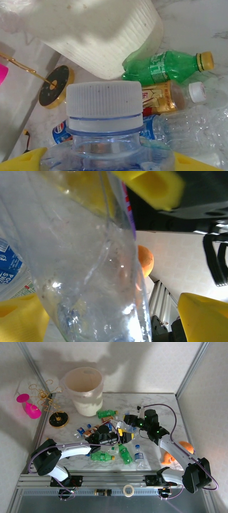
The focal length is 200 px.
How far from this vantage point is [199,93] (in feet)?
0.967

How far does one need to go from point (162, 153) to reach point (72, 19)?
0.942 ft

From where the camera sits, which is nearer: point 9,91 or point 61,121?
point 61,121

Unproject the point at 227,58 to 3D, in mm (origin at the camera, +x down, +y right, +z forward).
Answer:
(-46, 189, 337)

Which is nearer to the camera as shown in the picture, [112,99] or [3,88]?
[112,99]

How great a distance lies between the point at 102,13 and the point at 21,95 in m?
0.548

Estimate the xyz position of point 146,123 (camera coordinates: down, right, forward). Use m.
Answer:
(0.057, 0.049, 0.298)

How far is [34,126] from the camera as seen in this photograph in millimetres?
627

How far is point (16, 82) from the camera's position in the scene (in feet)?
2.356

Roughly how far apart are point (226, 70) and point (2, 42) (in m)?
0.692

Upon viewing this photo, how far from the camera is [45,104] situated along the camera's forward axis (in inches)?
24.03

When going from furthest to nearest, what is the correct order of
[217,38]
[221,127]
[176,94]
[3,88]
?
[3,88]
[217,38]
[176,94]
[221,127]

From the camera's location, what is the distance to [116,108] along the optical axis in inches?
2.91

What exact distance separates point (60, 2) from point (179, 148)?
27.1 cm

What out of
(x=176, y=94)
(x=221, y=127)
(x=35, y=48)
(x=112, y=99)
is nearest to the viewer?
(x=112, y=99)

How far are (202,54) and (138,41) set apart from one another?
0.129m

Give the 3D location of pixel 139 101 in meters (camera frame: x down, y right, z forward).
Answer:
(0.007, 0.010, 0.080)

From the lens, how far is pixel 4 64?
0.676 metres

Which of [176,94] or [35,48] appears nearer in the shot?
[176,94]

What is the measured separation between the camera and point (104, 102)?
0.073 metres

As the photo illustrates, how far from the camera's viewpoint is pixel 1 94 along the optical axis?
0.682 metres

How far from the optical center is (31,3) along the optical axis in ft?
0.935

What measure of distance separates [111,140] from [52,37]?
0.319 metres
